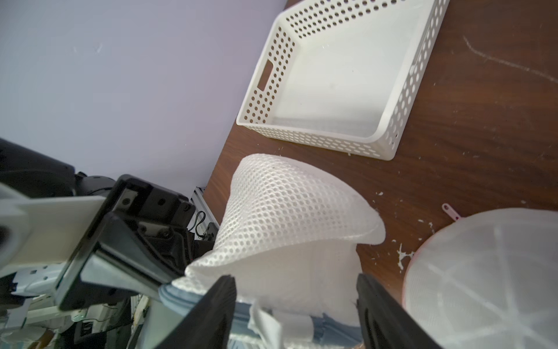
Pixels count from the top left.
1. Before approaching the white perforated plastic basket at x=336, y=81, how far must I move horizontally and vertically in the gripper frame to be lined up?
9.0 centimeters to the right; 7.1 centimeters up
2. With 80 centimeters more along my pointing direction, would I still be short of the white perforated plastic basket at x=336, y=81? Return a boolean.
false
